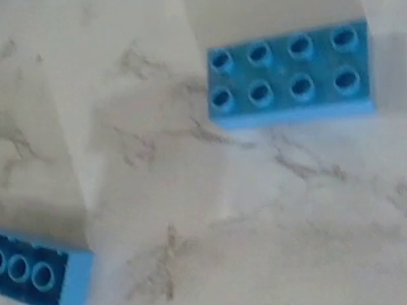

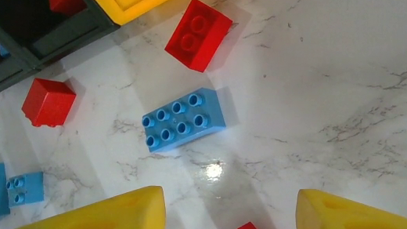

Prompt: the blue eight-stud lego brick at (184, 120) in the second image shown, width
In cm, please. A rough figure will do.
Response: Around 3 cm across.

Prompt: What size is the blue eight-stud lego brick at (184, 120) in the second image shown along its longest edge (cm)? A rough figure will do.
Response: 7 cm, roughly.

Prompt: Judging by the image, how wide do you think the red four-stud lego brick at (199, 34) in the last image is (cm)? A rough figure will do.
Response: Somewhere near 4 cm.

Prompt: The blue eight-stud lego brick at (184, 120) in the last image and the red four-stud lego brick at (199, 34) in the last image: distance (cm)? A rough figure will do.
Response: Best guess: 7 cm.

